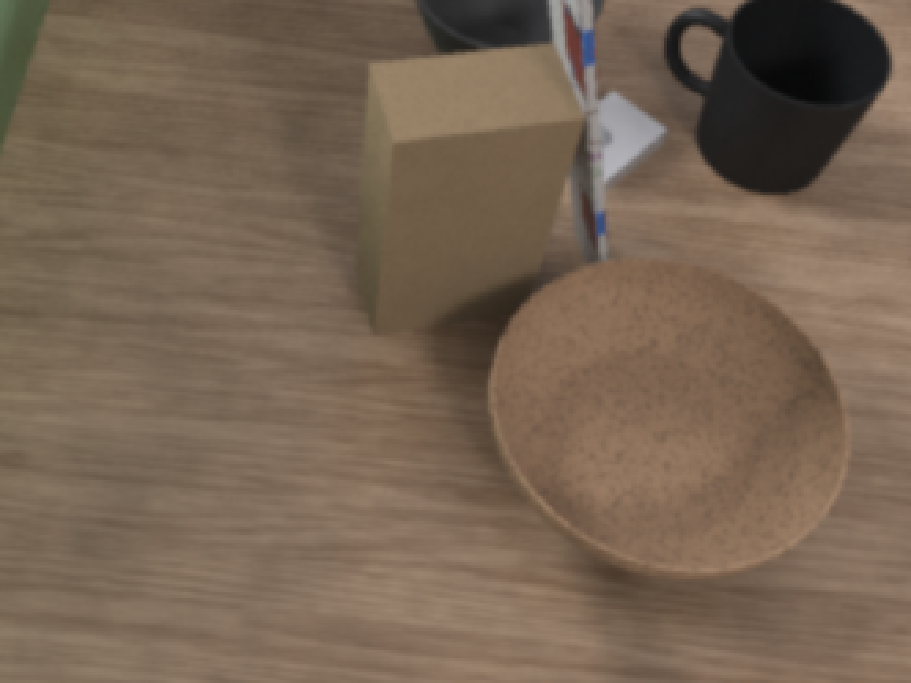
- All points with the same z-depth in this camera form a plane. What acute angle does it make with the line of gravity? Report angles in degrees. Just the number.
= 56
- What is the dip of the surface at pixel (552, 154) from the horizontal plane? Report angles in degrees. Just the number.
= 90
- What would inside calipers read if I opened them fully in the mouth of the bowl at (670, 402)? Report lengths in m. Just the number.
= 0.17
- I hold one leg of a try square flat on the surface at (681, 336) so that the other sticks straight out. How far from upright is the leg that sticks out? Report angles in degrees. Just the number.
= 31
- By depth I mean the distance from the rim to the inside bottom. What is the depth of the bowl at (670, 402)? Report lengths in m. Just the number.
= 0.04
